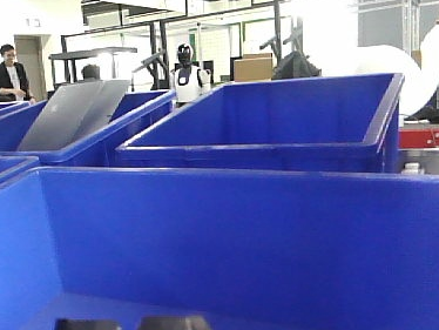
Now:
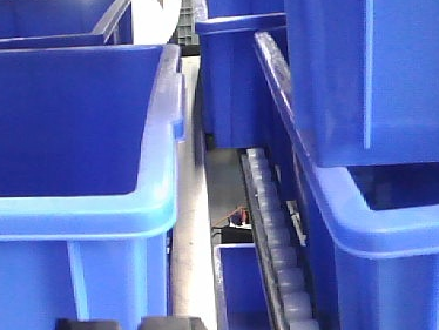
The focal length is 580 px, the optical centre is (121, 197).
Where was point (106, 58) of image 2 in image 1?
[392, 190]
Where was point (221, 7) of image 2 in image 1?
out of view
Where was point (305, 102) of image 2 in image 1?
out of view
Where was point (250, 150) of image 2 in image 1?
out of view
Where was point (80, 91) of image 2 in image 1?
[355, 220]
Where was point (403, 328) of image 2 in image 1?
out of view
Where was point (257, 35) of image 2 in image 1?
out of view
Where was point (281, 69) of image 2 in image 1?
out of view
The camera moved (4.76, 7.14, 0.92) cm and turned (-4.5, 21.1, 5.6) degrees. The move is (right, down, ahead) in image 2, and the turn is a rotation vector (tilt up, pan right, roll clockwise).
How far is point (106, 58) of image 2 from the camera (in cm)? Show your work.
In image 1: (392, 190)
Lens distortion: small
Corrected for the turn = (392, 190) rotated by (4.5, -21.1, -5.6) degrees = (158, 132)
Shift in y = 132 − 58 = 74 px
Pixels from centre = 132 − 197 = -65 px
Depth = (focal length × move down − pixels from centre × move ahead) / shift = (580 × 7.14 − (-65) × 0.92) / 74 = (4141.2 − (-59.8)) / 74 = 4201 / 74 = 56.8 cm
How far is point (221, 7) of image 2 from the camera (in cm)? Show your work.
In image 1: out of view, so can't triangulate
Estimated depth ≈ 106.5 cm
